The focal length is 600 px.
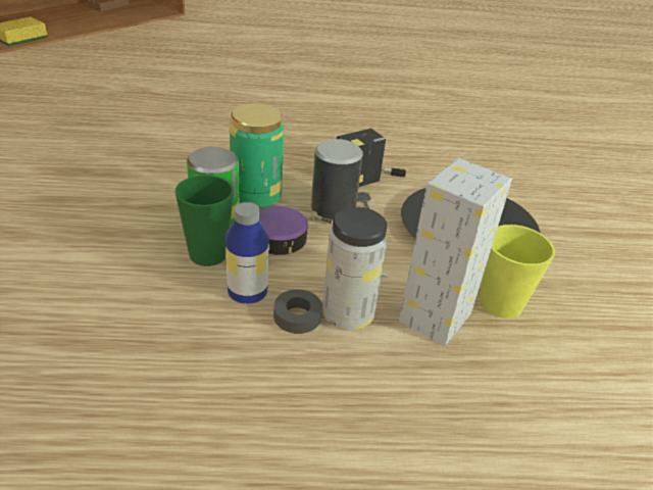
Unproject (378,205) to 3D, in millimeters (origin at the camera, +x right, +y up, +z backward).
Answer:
(86, 66, -1002)

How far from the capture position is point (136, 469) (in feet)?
1.95

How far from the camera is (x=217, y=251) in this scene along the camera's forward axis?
834 mm

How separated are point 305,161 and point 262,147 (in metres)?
0.21

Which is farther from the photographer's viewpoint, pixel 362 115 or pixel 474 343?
pixel 362 115

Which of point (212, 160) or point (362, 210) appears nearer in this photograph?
point (362, 210)

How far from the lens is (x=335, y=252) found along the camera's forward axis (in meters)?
0.70

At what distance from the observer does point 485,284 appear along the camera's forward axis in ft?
2.61

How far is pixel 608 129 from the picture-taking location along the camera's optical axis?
4.298 feet

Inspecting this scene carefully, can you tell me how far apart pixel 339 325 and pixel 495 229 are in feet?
0.74

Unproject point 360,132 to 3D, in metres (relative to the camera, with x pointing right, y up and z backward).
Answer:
(0.058, 0.192, -1.023)

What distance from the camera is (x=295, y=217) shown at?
895 millimetres

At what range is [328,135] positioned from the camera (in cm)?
118.9

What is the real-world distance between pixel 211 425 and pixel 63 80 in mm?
969

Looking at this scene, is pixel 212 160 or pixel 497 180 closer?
pixel 497 180

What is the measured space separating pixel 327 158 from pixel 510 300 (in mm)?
332

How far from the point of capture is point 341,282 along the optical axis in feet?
2.35

